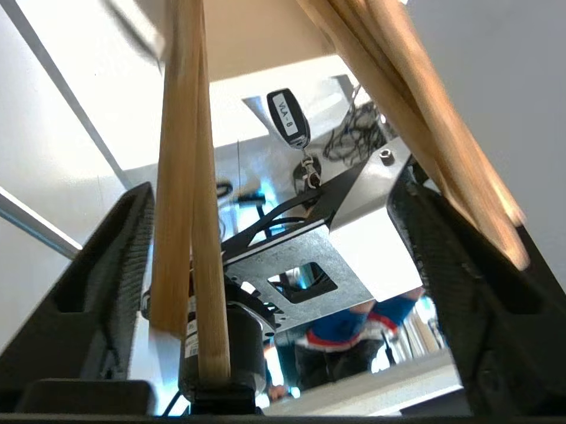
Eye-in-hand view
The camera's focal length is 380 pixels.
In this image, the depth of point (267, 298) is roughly 0.39 meters.
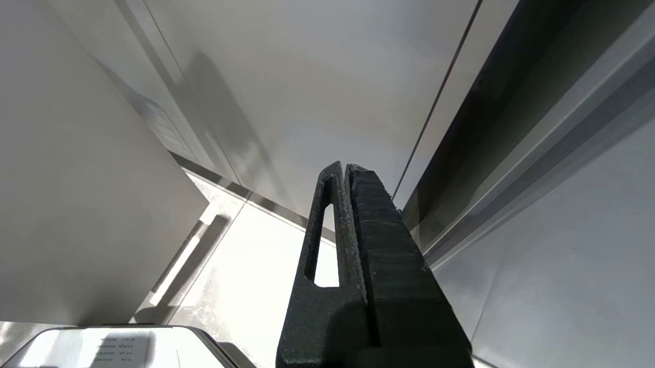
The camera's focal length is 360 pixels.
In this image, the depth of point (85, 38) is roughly 0.52 meters.
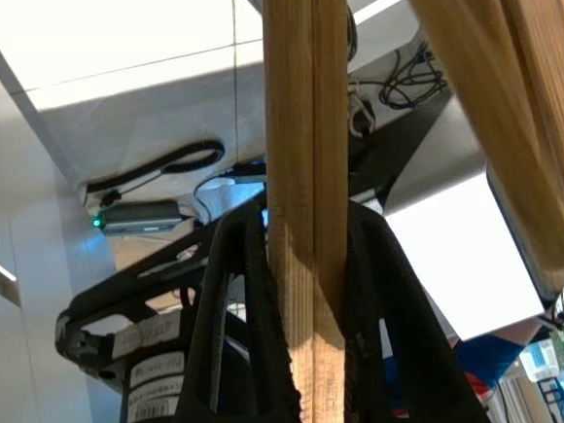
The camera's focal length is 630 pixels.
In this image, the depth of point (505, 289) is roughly 0.35 meters.
